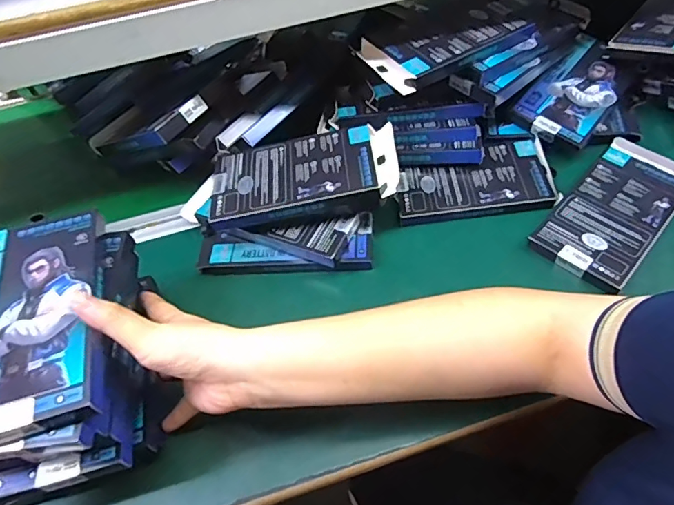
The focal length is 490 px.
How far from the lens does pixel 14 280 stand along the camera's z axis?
0.370m

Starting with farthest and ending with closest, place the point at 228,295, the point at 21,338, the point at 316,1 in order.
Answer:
the point at 228,295 > the point at 316,1 > the point at 21,338

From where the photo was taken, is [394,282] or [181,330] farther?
[394,282]

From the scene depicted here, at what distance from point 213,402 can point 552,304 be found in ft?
0.817

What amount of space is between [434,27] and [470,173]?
164 millimetres

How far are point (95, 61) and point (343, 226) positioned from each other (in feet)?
0.872

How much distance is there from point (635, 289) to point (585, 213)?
8.7 cm

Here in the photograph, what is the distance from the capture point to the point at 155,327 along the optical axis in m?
0.345

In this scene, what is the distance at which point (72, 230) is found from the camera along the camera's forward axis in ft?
1.280

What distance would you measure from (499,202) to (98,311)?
0.380 m

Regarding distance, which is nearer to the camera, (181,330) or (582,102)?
(181,330)

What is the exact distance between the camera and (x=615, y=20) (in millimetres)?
641

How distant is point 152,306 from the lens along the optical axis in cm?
41.8

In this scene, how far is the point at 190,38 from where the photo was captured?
1.513ft

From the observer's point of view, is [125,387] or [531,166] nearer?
[125,387]

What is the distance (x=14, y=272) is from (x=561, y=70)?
58.6cm

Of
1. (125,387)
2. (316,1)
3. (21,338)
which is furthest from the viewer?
(316,1)

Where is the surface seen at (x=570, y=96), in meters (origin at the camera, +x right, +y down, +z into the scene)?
(0.272, -0.182, 0.544)

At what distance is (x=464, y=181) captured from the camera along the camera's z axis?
0.525 m

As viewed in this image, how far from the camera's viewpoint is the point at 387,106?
0.541m

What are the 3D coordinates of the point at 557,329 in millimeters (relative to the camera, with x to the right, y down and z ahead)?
(150, 53, 322)

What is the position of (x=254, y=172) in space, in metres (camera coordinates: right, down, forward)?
(-0.082, -0.081, 0.500)

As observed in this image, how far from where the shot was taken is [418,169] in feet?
1.780
